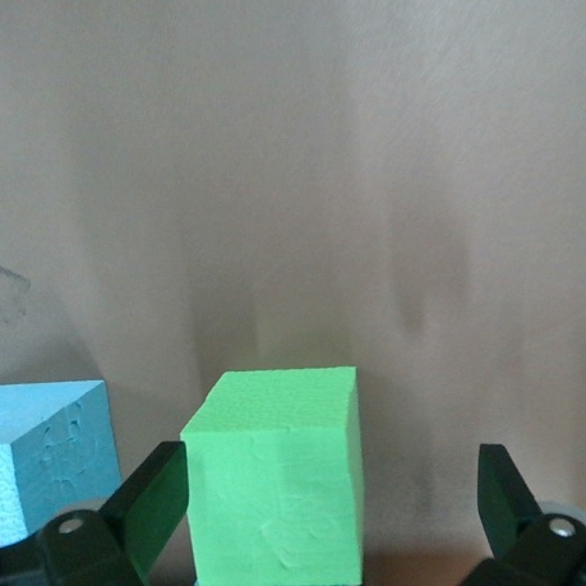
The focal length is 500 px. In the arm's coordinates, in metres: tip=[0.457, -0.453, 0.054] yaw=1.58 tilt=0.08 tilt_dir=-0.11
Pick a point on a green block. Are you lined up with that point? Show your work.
Green block: at (276, 478)
Going straight down, the gripper lands at: (333, 467)
Error right in the image ≈ -0.019 m
Error up in the image ≈ -0.003 m
Image right, in the arm's axes = (cos(yaw), sin(yaw)) = (cos(1.58), sin(1.58)) = (-0.009, 1.000)
Image up, in the arm's axes = (-sin(yaw), cos(yaw)) = (-1.000, -0.009)
Move = error right × image right + error up × image up = -0.019 × (-0.009, 1.000) + (-0.003) × (-1.000, -0.009) = (0.003, -0.019) m
Goal = tip + move = (0.457, -0.453) + (0.003, -0.019) = (0.460, -0.472) m
Distance to move = √(0.003² + (-0.019)²) = 0.019 m
Lined up (within 0.02 m)? 0.019 < 0.02, so yes
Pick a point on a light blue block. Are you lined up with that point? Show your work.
Light blue block: at (27, 452)
Going straight down, the gripper lands at: (333, 467)
Error right in the image ≈ -0.112 m
Error up in the image ≈ 0.002 m
Image right, in the arm's axes = (cos(yaw), sin(yaw)) = (cos(1.58), sin(1.58)) = (-0.009, 1.000)
Image up, in the arm's axes = (-sin(yaw), cos(yaw)) = (-1.000, -0.009)
Move = error right × image right + error up × image up = -0.112 × (-0.009, 1.000) + 0.002 × (-1.000, -0.009) = (-0.001, -0.112) m
Goal = tip + move = (0.457, -0.453) + (-0.001, -0.112) = (0.456, -0.565) m
Distance to move = √((-0.001)² + (-0.112)²) = 0.112 m
Lined up (within 0.02 m)? 0.112 ≥ 0.02, so no
